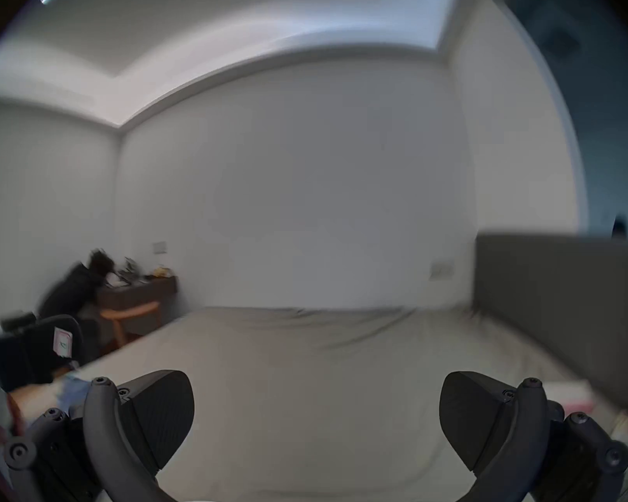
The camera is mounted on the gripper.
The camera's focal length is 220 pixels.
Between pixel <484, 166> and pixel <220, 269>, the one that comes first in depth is pixel <484, 166>.
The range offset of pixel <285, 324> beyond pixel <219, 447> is thirty-two inches.
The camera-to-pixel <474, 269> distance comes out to forty-nine inches.
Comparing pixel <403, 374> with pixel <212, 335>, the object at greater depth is pixel <212, 335>.
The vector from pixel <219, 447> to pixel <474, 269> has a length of sixty-four inches.
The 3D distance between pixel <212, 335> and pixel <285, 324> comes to sixteen inches.
